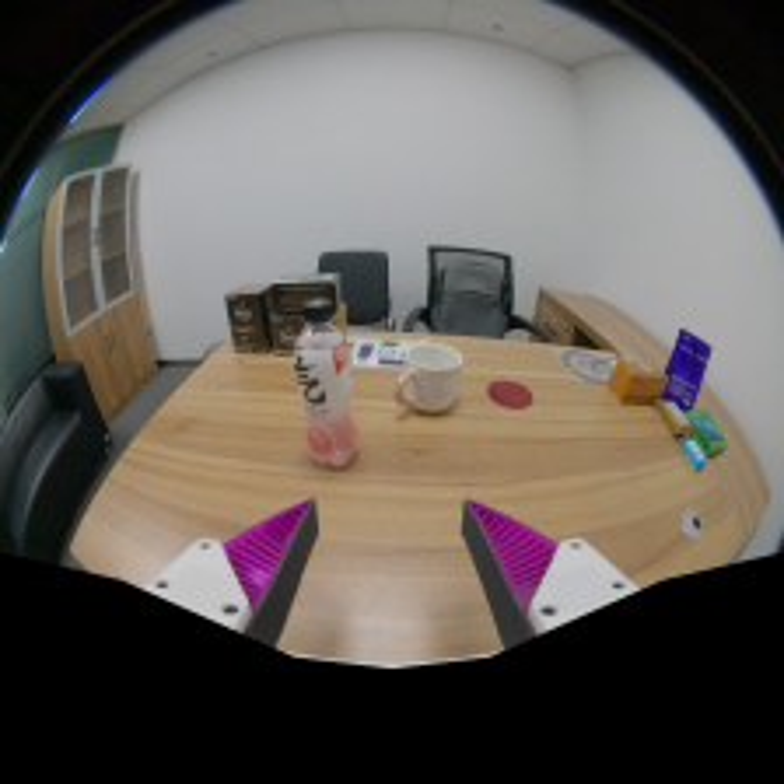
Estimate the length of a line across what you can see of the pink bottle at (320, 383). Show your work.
Real size ≈ 5.2 cm
Endpoints: (299, 384), (348, 382)
Apparent size = √((348 - 299)² + (384 - 382)²) = 49 px
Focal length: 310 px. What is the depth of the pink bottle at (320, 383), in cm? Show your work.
Distance = focal length × real size / apparent size = 310 × 5.2 / 49 = 32.9 cm
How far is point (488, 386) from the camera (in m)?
0.565
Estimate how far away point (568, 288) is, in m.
1.692
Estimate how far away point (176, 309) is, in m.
1.817
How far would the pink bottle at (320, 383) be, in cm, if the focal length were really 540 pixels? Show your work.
Distance = focal length × real size / apparent size = 540 × 5.2 / 49 = 57.3 cm
